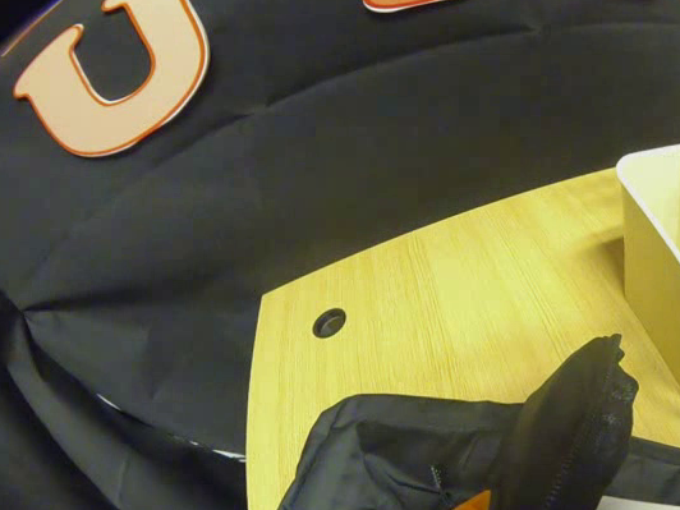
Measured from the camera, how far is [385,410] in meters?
0.386

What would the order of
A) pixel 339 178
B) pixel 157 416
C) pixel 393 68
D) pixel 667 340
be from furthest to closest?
pixel 157 416 > pixel 339 178 > pixel 393 68 > pixel 667 340

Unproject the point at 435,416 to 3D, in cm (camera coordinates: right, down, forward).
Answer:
(8.6, 17.5, 35.7)

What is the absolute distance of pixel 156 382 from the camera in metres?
0.835

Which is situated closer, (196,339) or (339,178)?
(339,178)

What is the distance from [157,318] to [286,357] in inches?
14.23

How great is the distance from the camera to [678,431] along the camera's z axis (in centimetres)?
23.7

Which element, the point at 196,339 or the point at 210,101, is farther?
the point at 196,339

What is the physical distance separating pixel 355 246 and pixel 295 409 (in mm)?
322

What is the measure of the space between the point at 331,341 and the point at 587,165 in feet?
1.667

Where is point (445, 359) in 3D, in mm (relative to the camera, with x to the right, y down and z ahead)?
(122, 140, 454)

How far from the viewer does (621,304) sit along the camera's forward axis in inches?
14.95

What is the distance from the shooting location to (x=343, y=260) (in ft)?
2.399

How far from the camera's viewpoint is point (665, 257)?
247 millimetres

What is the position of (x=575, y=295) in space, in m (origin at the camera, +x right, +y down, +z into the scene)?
(0.277, 0.048, 0.424)

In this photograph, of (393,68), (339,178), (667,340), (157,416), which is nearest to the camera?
(667,340)

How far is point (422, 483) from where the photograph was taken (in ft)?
0.993

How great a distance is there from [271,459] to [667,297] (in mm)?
514

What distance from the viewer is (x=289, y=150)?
559 millimetres

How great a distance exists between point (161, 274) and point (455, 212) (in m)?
0.537

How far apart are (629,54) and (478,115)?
23.9cm

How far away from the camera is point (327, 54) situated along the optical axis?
45.0 centimetres
